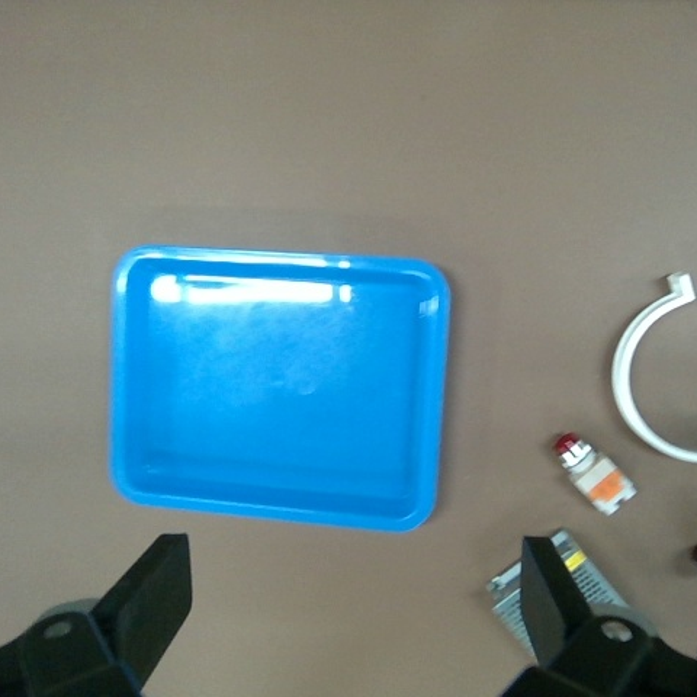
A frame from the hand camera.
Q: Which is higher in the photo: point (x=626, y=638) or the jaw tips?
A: The jaw tips are higher in the photo.
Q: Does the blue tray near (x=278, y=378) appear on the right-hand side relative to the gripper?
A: No.
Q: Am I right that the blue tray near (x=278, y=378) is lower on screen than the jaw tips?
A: No.
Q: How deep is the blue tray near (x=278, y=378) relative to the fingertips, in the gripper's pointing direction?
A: I'd say 41.8 centimetres.
